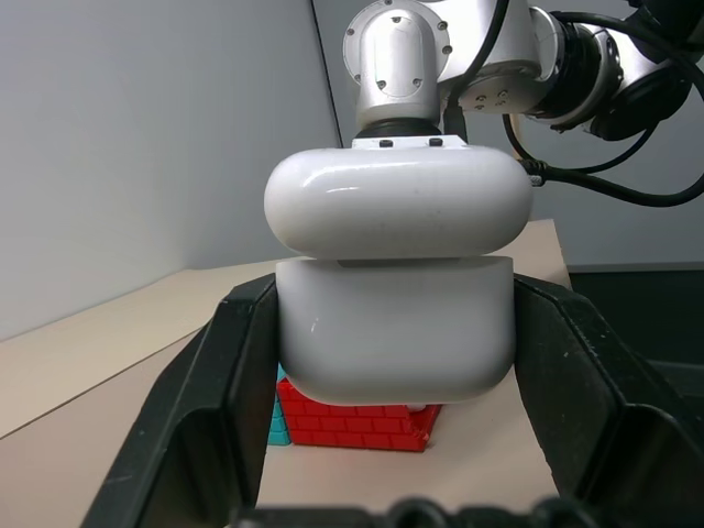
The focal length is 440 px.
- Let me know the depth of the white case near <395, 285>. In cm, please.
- 8.5cm
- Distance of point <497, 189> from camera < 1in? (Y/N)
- N
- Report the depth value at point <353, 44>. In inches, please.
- 8.9in
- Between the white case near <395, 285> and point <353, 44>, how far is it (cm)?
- 18.6cm
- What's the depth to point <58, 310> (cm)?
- 71.7cm
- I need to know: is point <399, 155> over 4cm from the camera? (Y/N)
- Y
